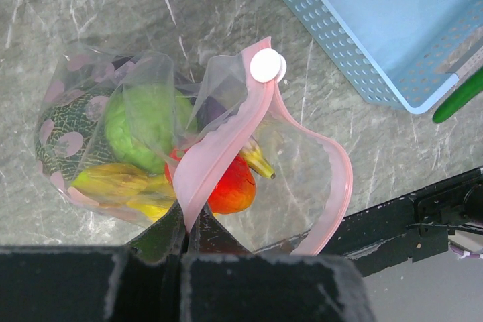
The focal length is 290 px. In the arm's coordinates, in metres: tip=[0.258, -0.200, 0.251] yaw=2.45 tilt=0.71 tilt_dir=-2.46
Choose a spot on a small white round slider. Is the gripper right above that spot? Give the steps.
Small white round slider: pixel (268, 66)
Where the gripper would land: (172, 141)
Gap right in the image ≈ 0.034 m
Gap up in the image ≈ 0.064 m
Image right, in the arm's axes = (cos(yaw), sin(yaw)) = (cos(2.45), sin(2.45)) = (-0.770, 0.638)
Image up, in the arm's axes = (-sin(yaw), cos(yaw)) = (-0.638, -0.770)
Move = gap right × image right + gap up × image up = 0.034 × (-0.770, 0.638) + 0.064 × (-0.638, -0.770) = (-0.067, -0.028) m
Target = tip + move = (0.258, -0.200) + (-0.067, -0.028) = (0.191, -0.228) m
Length of the move = √((-0.067)² + (-0.028)²) = 0.073 m
Lined up (within 0.02 m)? 0.073 ≥ 0.02, so no
